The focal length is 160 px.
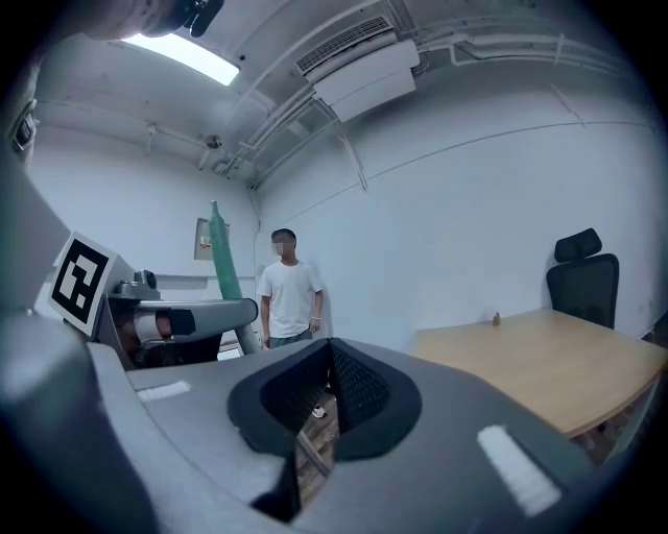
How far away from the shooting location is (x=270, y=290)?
1.272 metres

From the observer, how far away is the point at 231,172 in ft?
6.413

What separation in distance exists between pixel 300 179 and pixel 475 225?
192.2 cm

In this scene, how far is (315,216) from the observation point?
1.693 meters

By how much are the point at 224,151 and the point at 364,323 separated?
262.8 centimetres

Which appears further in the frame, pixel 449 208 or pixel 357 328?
pixel 357 328

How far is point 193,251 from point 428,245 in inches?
95.90

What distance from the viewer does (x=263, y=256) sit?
85.73 inches

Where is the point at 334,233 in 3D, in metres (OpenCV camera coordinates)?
(0.030, -0.290, 1.542)

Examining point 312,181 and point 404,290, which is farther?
point 312,181

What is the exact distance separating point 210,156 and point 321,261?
6.977 ft

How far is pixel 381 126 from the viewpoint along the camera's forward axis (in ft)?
4.272

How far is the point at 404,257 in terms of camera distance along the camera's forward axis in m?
1.159

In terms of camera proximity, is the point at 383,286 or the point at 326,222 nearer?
the point at 383,286

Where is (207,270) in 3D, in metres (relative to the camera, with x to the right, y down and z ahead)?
(-1.535, 0.101, 1.665)

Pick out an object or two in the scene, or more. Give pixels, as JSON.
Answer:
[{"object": "green handle", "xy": [219, 256]}]

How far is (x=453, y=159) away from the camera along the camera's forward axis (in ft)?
3.098

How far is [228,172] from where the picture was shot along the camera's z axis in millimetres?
1929
